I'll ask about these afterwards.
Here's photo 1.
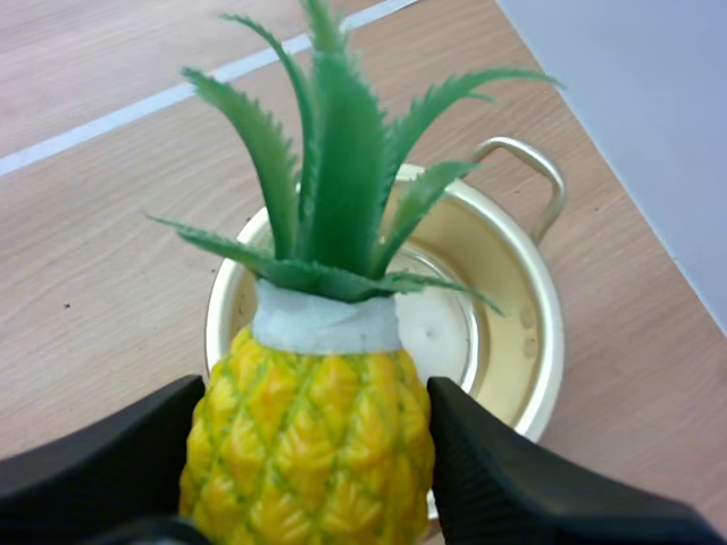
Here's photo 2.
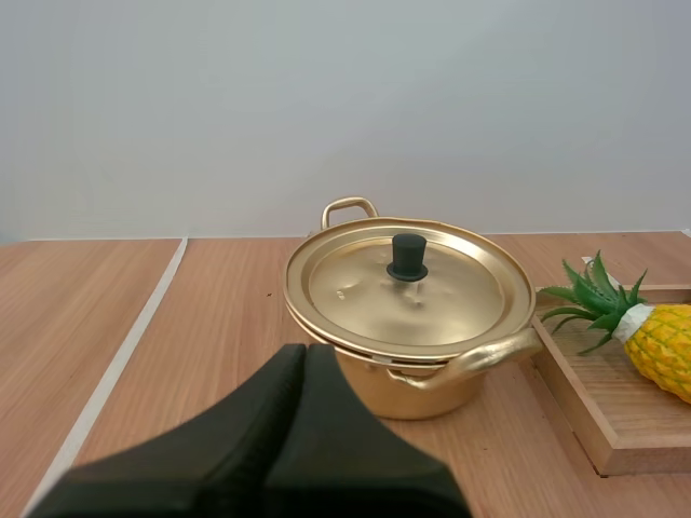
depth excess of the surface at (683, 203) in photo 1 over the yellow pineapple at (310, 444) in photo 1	18.7cm
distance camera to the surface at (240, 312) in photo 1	20.5cm
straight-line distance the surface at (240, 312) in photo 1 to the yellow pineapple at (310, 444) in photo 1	13.6cm
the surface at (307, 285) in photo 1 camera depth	8.9cm
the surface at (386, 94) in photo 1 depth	30.8cm
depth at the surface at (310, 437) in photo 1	7.9cm
